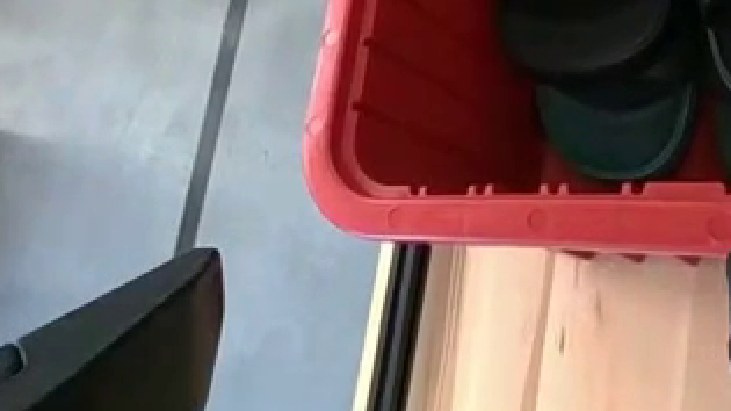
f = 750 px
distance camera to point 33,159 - 2.604 metres.
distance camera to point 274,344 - 1.760 metres.
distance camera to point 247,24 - 2.066 metres.
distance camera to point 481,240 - 0.299 metres.
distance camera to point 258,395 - 1.763 metres.
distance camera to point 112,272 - 2.198 metres.
